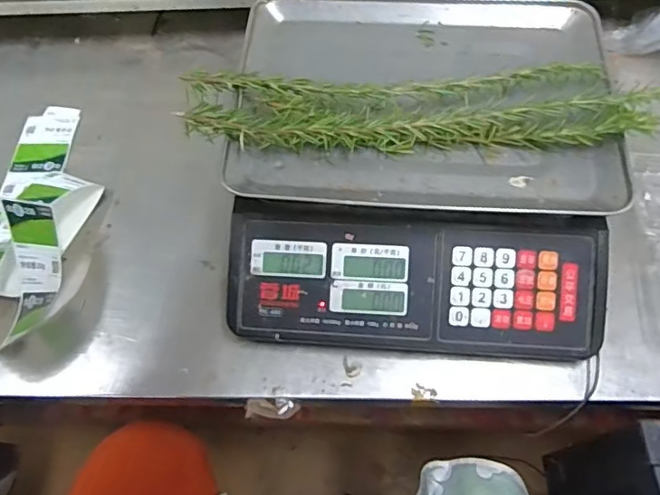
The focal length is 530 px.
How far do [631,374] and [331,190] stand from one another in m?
0.30

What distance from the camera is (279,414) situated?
461mm

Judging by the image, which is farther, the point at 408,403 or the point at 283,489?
the point at 283,489

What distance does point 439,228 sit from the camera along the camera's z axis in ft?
1.47

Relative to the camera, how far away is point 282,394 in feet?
1.50

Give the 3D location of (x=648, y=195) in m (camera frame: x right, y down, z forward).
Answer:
(0.321, -0.053, 0.541)

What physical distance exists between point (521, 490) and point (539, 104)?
34.7 cm

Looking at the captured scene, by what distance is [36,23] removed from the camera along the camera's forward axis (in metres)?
0.68

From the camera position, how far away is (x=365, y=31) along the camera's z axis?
0.52m

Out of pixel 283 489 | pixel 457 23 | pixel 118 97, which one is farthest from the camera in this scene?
pixel 283 489

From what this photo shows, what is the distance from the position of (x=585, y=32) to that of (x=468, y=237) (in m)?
0.23

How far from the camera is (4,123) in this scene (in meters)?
0.62

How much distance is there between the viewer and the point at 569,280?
17.30 inches

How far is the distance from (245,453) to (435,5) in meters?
0.72

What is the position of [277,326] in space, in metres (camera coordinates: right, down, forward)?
(-0.045, 0.068, 0.454)

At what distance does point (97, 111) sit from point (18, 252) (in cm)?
24.8

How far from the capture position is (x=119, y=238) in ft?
1.78

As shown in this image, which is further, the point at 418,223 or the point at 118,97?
the point at 118,97

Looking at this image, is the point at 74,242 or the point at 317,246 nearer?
the point at 317,246

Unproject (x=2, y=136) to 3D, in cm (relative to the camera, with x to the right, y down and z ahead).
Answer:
(-38.5, -13.1, 61.5)

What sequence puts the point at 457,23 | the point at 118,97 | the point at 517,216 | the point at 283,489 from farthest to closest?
the point at 283,489 > the point at 118,97 > the point at 457,23 > the point at 517,216

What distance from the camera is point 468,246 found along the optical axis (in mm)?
447

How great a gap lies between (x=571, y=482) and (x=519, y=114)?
0.36 meters
